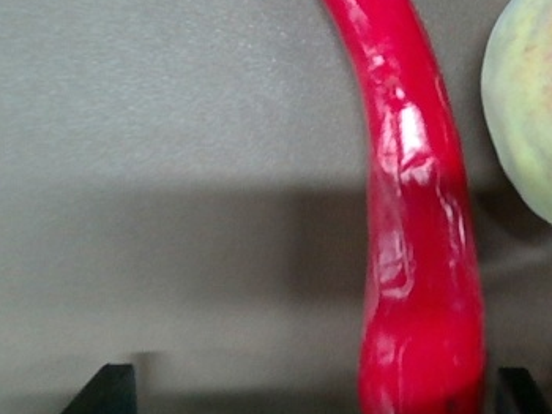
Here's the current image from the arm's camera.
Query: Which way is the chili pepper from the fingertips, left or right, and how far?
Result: Estimate: 25 millimetres to the right.
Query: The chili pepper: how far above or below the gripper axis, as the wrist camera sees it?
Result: 25 millimetres up in the tool frame.
